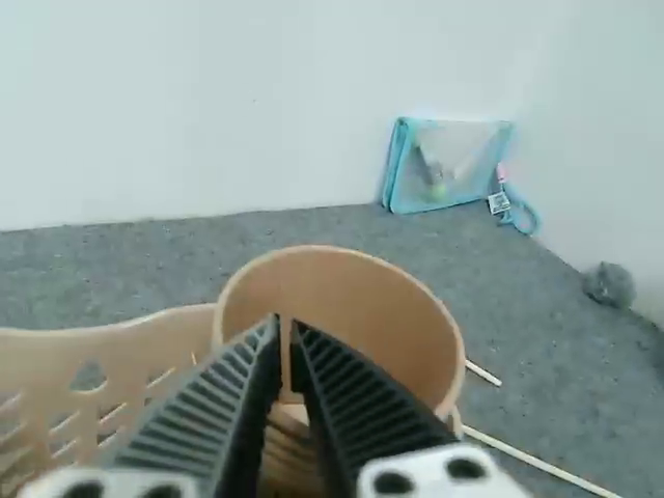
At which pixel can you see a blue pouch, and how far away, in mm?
(446, 165), 655 mm

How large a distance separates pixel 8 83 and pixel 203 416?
0.383 metres

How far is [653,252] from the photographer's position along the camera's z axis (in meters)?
0.562

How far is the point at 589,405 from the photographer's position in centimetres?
41.4

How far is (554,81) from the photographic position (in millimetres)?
635

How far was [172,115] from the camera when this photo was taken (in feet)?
1.447

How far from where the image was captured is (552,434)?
376 mm

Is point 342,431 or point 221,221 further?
point 221,221

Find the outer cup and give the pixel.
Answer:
[363, 300]

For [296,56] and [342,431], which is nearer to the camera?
[342,431]

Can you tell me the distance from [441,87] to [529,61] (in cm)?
16.6

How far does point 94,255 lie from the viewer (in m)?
0.396

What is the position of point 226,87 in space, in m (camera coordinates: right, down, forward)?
(-0.101, -0.158, 0.454)

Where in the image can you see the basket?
[73,363]

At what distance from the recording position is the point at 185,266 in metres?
0.416

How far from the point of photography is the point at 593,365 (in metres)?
0.456

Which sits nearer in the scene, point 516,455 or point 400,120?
point 516,455

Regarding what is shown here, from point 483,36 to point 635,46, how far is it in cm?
17.4

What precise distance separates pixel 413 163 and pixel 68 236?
40.9cm

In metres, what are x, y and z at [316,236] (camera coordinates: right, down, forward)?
(-0.015, -0.017, 0.518)
